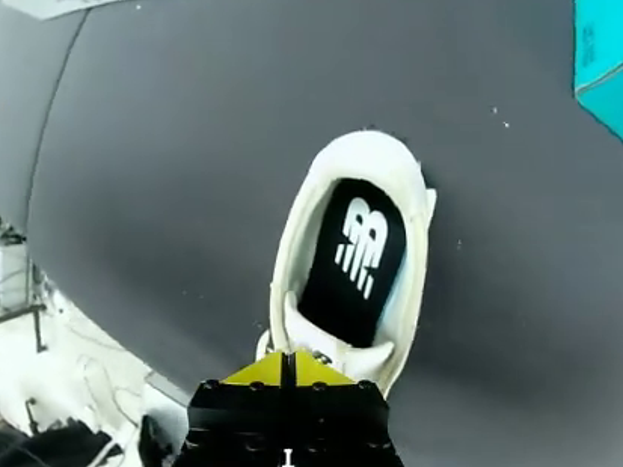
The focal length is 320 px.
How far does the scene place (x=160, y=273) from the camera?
11.13 inches

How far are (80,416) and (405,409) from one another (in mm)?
2276

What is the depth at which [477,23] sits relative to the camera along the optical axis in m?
0.202

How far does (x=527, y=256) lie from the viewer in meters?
0.214

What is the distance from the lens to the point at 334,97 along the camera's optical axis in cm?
23.5

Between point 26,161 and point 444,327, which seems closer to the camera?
point 444,327

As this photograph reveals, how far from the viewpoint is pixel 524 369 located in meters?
0.219

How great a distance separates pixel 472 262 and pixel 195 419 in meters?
0.221

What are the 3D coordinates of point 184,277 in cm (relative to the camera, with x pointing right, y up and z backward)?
(-11.6, -4.1, -27.7)

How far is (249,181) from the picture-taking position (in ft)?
0.837

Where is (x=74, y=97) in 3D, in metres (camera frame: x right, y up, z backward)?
(-0.296, 0.176, -0.295)

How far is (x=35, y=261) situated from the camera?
338 millimetres

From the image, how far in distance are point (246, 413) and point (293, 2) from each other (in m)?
0.300

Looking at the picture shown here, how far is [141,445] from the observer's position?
28.17 inches

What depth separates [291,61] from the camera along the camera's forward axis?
0.238 metres

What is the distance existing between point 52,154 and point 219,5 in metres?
0.288

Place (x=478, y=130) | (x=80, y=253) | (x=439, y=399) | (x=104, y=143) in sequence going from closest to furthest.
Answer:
(x=478, y=130) < (x=439, y=399) < (x=104, y=143) < (x=80, y=253)

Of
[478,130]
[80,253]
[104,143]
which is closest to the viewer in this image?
[478,130]

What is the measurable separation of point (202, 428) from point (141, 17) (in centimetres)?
39.6

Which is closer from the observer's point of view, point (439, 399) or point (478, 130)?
point (478, 130)

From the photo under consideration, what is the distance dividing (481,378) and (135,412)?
170.5 centimetres

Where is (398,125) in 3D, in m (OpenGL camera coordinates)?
(0.067, 0.082, -0.227)

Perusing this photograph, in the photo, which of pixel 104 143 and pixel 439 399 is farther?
pixel 104 143
